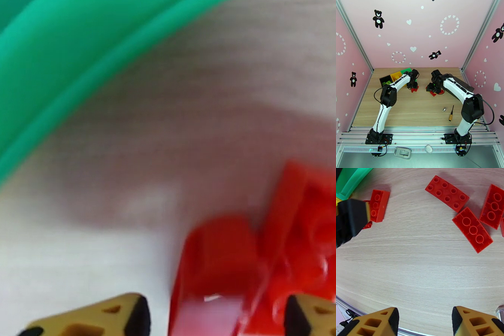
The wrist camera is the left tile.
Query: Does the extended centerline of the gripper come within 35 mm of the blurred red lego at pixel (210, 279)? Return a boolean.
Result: True
